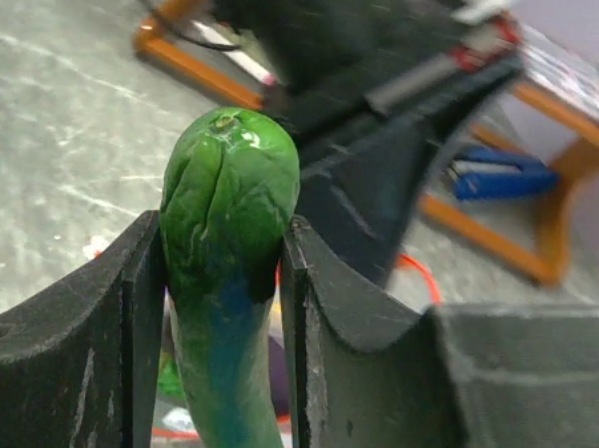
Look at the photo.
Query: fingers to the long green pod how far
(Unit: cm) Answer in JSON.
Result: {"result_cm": 3.5}
